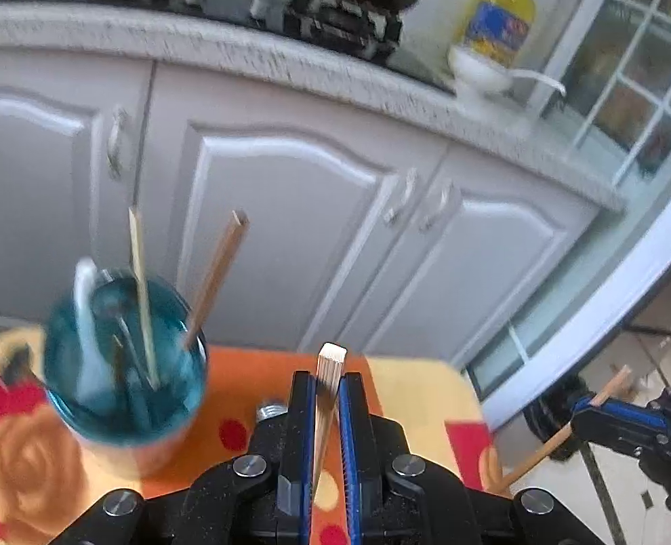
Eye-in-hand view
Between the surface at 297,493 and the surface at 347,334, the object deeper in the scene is the surface at 347,334.
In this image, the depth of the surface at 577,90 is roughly 0.927 m.
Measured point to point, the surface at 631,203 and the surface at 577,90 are 0.373 m apart.
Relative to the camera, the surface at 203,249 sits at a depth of 0.678 m.
